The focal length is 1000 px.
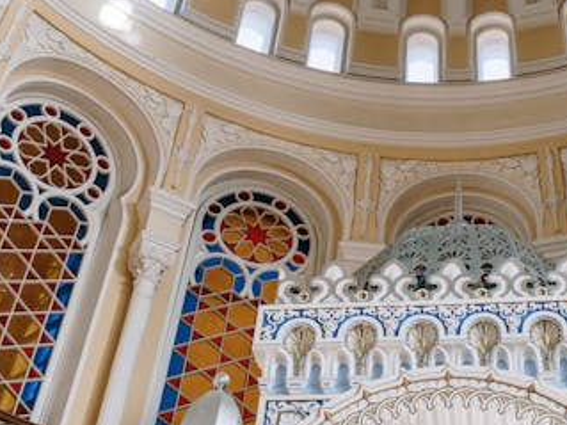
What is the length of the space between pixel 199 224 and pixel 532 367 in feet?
20.5

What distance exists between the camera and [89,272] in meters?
11.0

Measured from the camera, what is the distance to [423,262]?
821 cm

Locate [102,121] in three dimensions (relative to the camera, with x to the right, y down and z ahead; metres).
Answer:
(-2.08, -1.07, 11.99)

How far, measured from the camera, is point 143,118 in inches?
472

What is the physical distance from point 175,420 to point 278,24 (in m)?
6.06

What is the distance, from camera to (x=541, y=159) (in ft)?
40.5

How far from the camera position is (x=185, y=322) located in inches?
442

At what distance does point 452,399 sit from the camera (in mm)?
6406

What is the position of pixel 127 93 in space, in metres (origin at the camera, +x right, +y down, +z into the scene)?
(-1.79, -1.39, 11.94)

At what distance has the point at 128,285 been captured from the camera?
10.9 metres

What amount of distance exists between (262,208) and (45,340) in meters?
3.43

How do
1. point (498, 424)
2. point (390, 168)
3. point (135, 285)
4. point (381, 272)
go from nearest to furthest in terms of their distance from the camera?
point (498, 424) → point (381, 272) → point (135, 285) → point (390, 168)

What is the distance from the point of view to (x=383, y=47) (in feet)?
46.8

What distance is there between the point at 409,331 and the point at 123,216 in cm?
520

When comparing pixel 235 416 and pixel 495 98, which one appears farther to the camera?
pixel 495 98

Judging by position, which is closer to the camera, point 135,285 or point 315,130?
point 135,285

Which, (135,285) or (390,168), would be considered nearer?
(135,285)

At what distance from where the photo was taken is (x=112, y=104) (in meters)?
12.0

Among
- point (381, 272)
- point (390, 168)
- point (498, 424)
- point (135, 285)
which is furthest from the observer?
point (390, 168)

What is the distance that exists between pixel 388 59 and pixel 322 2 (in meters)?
1.26

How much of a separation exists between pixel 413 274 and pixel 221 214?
16.2 feet

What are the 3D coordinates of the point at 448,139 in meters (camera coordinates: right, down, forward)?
(2.17, -0.96, 13.00)
